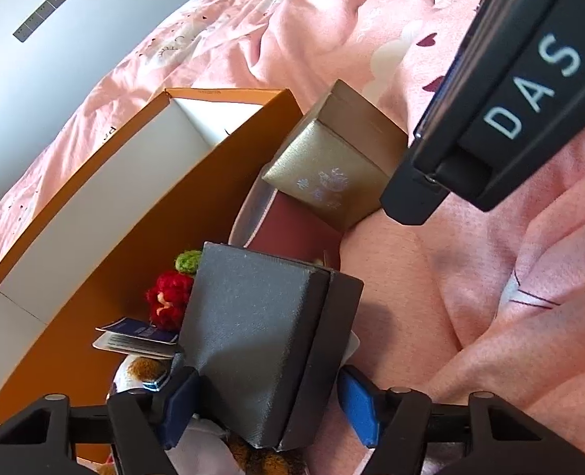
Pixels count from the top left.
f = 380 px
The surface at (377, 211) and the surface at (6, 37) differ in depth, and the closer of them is the surface at (377, 211).
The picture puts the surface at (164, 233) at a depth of 22.0 centimetres.
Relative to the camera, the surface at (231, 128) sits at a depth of 34.7 centimetres.
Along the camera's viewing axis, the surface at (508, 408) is 7.6 centimetres out.
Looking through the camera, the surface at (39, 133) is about 173.2 centimetres away.
